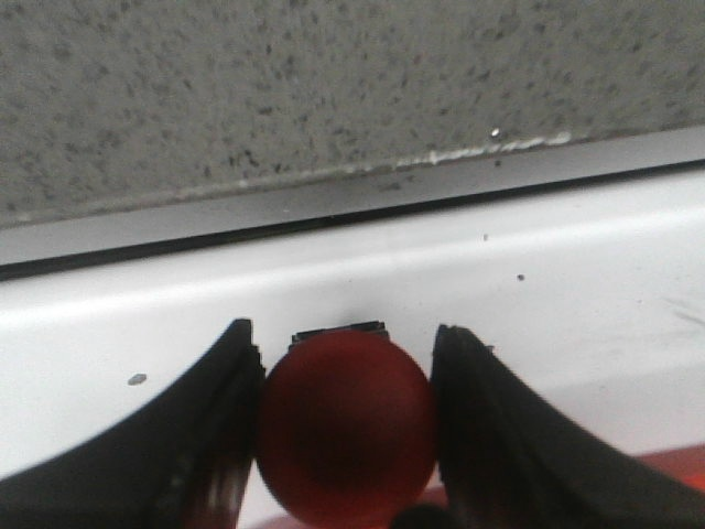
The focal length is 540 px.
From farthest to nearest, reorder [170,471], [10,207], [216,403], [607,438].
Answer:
[607,438] → [10,207] → [216,403] → [170,471]

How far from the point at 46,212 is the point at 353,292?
0.12m

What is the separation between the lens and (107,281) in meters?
0.23

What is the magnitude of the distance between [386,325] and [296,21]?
129 millimetres

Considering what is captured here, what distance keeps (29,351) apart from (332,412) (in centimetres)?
18.4

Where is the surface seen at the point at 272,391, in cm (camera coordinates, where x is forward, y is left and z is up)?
(10.8, 1.6, -3.0)

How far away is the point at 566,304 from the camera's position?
23.1cm

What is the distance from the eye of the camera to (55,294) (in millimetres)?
234

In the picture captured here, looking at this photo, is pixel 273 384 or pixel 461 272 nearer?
pixel 273 384

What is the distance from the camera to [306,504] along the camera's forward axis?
101 millimetres

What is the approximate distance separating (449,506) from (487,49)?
0.379ft

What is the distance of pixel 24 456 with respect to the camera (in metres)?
0.22

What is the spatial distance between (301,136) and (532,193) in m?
0.13

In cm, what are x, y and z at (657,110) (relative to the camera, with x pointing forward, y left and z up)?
(14.8, -8.2, 3.5)

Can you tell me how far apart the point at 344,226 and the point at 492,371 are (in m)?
0.15

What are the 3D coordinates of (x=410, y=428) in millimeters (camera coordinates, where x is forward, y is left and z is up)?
(104, -11, -36)

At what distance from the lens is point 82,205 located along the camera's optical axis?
144 mm

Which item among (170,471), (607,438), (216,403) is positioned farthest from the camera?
(607,438)

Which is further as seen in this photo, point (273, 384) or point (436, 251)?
point (436, 251)

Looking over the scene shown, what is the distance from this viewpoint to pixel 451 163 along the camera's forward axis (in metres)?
0.15

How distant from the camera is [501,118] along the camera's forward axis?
147 mm

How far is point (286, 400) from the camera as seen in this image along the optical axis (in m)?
0.11

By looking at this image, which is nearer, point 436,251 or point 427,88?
point 427,88
